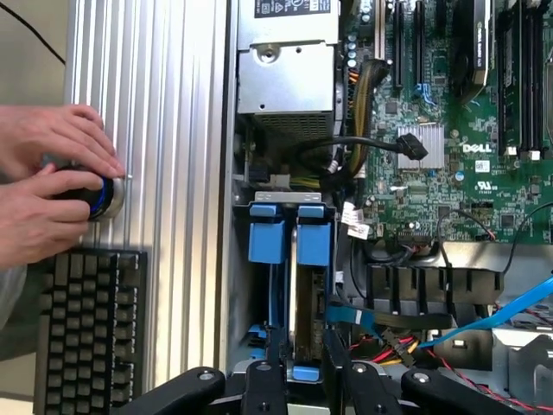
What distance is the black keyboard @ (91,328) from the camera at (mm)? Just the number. 384
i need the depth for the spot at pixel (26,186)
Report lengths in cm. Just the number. 32.7
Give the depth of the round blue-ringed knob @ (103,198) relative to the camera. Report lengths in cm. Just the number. 39.6
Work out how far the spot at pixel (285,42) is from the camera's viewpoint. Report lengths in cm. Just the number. 22.3
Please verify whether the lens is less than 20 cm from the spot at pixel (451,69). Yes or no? no
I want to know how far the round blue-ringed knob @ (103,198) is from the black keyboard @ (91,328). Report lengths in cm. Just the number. 15.0
